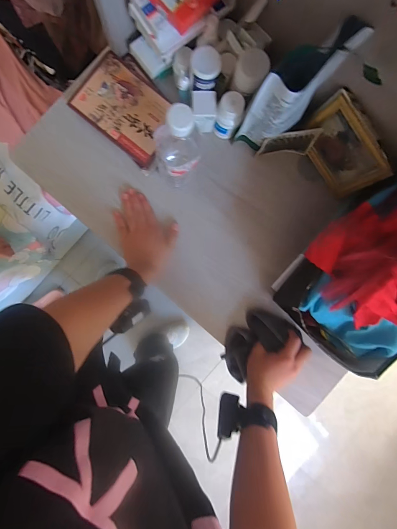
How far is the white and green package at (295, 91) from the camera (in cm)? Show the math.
Endpoints: (352, 15), (245, 142)
Actual span ≈ 25.6 cm
Apparent span = √((352 - 245)² + (142 - 15)²) = 166 px
Focal length ≈ 270 px
Depth = focal length · actual span / apparent span = 270 · 25.6 / 166 = 41.6 cm
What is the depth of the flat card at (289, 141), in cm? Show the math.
Endpoints: (257, 153), (322, 129)
Actual span ≈ 13.1 cm
Apparent span = √((322 - 257)² + (153 - 129)²) = 69 px
Depth = focal length · actual span / apparent span = 270 · 13.1 / 69 = 51.3 cm
